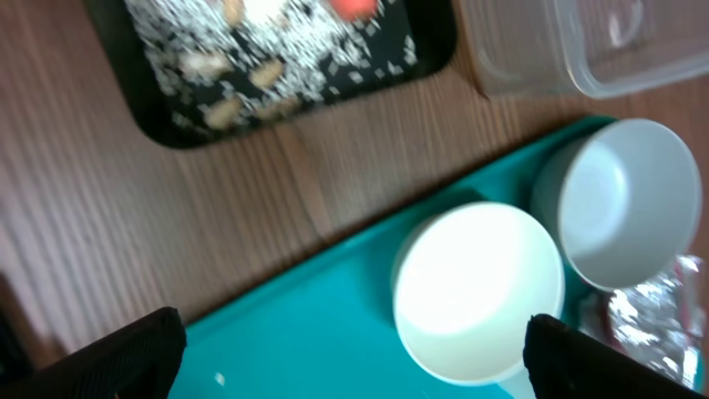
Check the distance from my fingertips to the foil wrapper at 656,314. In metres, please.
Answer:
0.291m.
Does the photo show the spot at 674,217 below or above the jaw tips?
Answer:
Above.
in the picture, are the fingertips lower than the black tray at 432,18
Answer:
Yes.
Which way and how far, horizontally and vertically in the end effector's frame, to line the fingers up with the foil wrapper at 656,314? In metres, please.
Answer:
Right: 0.227m / down: 0.124m.
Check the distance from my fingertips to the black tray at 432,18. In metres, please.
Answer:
0.206m.
